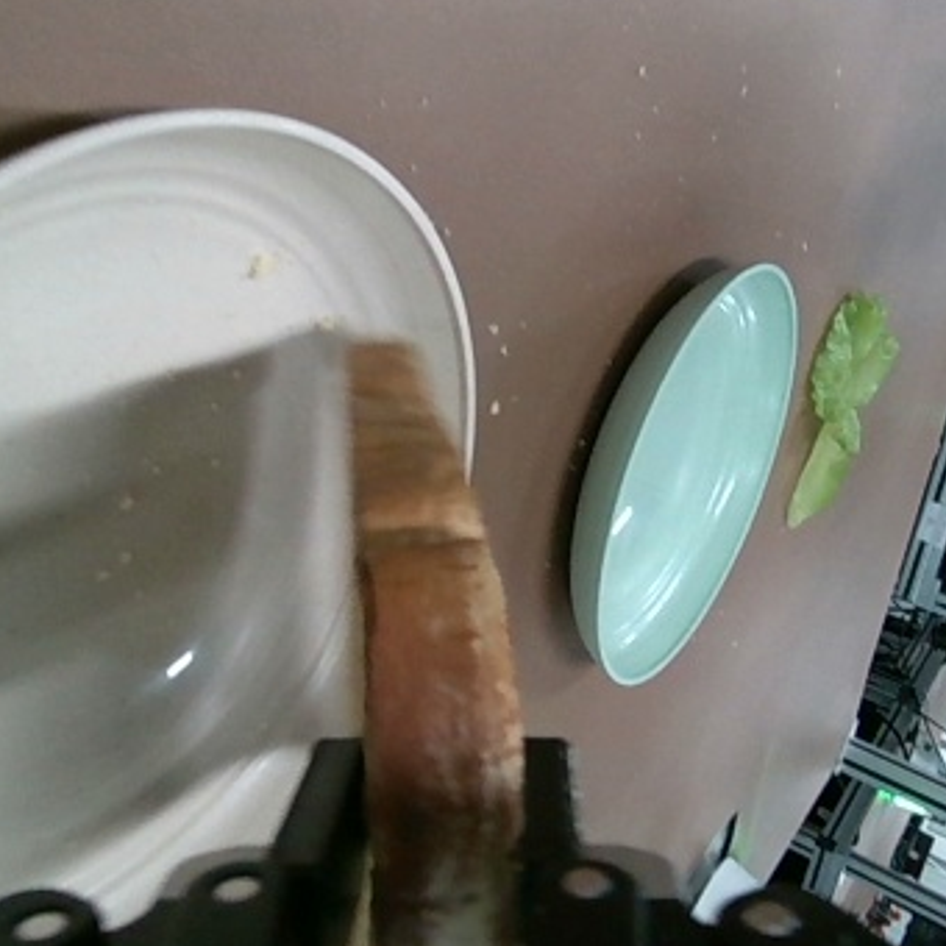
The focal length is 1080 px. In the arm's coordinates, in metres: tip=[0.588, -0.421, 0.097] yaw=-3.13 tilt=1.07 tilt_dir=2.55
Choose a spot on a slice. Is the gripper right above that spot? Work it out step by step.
Slice: at (435, 747)
Spot straight below the gripper: (46, 567)
Offset right in the image: about -0.010 m, after correcting for the viewing angle (in raw pixels, the point is right of the landing spot)
Offset up in the image: about 0.029 m, after correcting for the viewing angle (in raw pixels, the point is below the landing spot)
Image right, in the arm's axes = (cos(yaw), sin(yaw)) = (cos(-3.13), sin(-3.13)) = (-1.000, -0.012)
Image up, in the arm's axes = (-sin(yaw), cos(yaw)) = (0.012, -1.000)
Move = offset right * image right + offset up * image up = -0.010 * (-1.000, -0.012) + 0.029 * (0.012, -1.000) = (0.010, -0.029) m
Goal = tip + move = (0.588, -0.421) + (0.010, -0.029) = (0.598, -0.450) m
Length of the move = sqrt(0.010^2 + (-0.029)^2) = 0.031 m
Lined up (within 0.02 m)? 0.031 >= 0.02, so no
